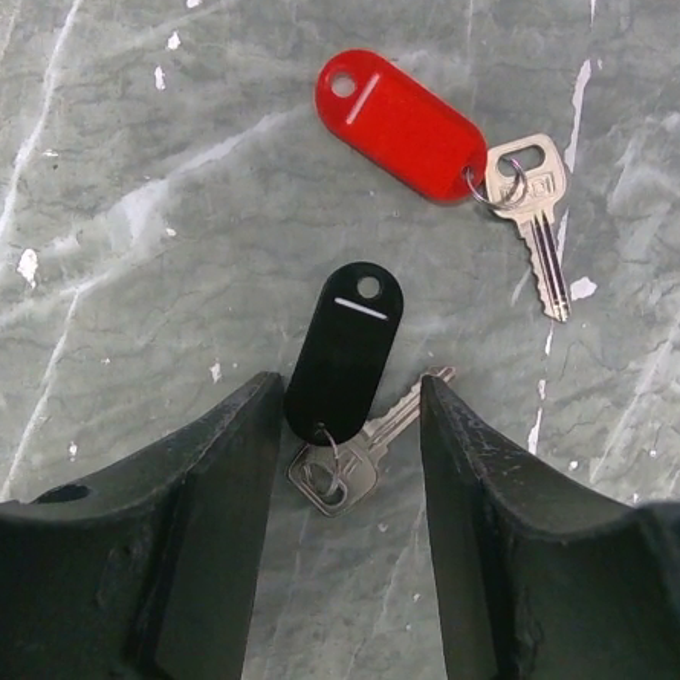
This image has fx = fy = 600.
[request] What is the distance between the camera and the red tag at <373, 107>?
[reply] about 5.8 in
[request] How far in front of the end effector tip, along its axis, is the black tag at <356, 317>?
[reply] about 0.6 in
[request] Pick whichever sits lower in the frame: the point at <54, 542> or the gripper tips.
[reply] the point at <54, 542>
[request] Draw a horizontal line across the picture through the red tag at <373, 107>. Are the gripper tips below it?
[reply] yes
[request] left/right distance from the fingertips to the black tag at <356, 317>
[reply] left 0.2 in
